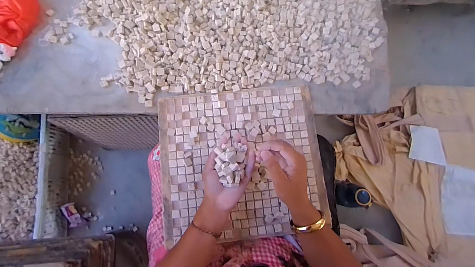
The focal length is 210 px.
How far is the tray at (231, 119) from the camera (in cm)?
46.8
